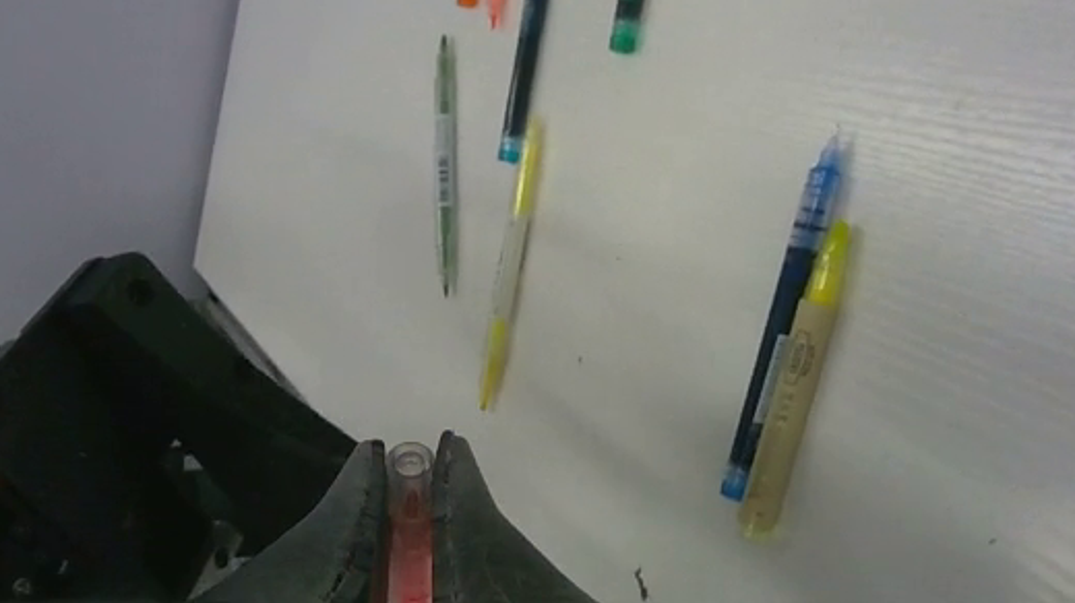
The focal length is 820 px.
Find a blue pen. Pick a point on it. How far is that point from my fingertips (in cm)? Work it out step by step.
Where the fingertips would meet: at (417, 454), depth ≈ 14.9 cm
Blue pen: at (811, 224), depth ≈ 25.3 cm
Ahead = object depth − fingertip depth = 25.3 − 14.9 = 10.4 cm
Right of the fingertips ≈ 11.9 cm
Down from the fingertips ≈ -5.8 cm
Distance = √(ahead² + right² + down²) = √(10.4² + 11.9² + (-5.8)²) = 16.8 cm
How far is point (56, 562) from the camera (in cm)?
19.6
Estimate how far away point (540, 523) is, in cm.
36.0
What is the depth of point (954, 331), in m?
0.222
